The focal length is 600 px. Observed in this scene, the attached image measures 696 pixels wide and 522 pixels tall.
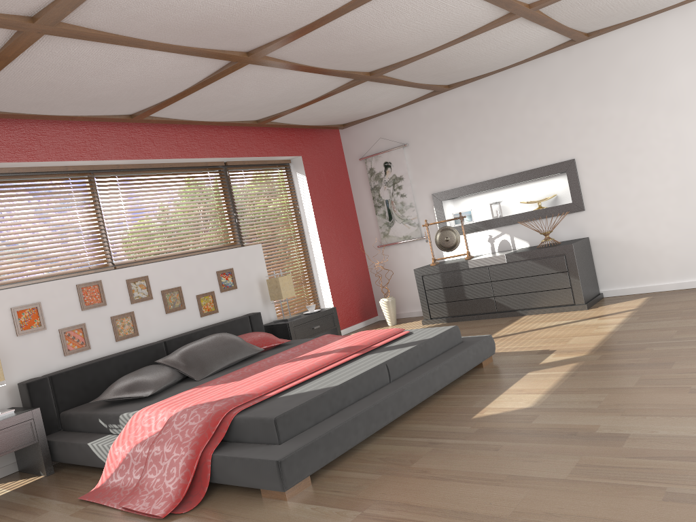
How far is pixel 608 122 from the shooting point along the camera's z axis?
5581mm

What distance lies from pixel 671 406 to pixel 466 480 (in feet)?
3.51

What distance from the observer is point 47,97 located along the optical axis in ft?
12.6

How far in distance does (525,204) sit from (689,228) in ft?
5.30

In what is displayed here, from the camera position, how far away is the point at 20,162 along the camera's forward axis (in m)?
4.43

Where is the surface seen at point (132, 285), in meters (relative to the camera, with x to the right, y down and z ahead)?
(-1.73, 0.19, 4.86)

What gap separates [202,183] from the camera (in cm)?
592

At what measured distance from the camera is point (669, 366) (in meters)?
3.32

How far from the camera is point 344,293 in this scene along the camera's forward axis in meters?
7.08

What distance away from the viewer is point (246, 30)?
3463mm

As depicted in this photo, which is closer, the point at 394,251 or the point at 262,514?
the point at 262,514

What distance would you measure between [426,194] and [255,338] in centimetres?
290

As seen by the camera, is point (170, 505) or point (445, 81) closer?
point (170, 505)

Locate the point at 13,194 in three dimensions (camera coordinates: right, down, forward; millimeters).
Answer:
(-2537, -507, 4568)

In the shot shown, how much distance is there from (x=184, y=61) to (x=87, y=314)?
2035 mm

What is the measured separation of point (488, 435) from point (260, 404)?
1.14 meters

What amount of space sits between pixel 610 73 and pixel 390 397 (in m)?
3.99

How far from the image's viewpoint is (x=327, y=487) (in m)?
2.63

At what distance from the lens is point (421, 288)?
643 cm

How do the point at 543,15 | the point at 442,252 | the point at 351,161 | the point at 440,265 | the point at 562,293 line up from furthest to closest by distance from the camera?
the point at 351,161
the point at 442,252
the point at 440,265
the point at 562,293
the point at 543,15

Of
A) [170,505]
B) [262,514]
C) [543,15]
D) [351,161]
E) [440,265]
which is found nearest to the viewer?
[262,514]

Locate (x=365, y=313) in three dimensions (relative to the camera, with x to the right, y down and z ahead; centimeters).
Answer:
(21, 64, 733)
